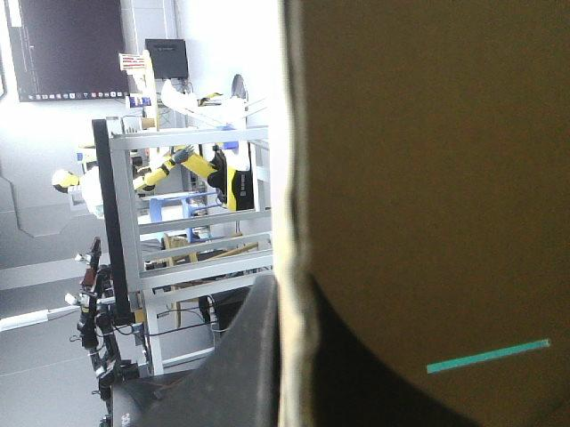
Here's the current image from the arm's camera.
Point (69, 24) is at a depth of 13 feet.
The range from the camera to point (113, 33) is 13 feet.
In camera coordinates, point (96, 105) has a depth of 13 feet.
